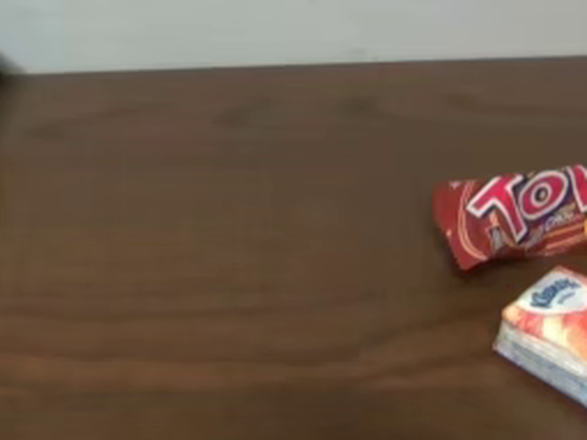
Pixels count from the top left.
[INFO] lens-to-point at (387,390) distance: 0.326 meters
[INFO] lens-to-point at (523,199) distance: 0.379 meters
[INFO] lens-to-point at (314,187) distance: 0.460 meters
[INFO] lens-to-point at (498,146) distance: 0.510 meters
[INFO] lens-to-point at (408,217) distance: 0.436 meters
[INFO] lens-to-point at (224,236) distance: 0.416 meters
